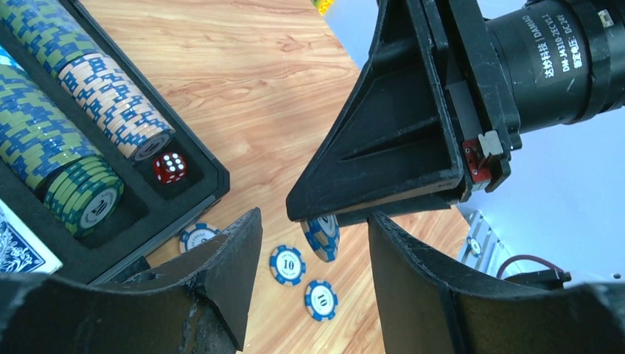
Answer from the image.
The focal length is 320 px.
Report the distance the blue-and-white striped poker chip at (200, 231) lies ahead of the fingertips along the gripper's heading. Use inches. Around 2.1 inches
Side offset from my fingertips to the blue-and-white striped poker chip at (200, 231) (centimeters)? 9.8 centimeters to the left
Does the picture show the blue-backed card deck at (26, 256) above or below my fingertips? Below
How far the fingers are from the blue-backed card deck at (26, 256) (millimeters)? Around 138 millimeters
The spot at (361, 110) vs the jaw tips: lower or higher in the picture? Higher
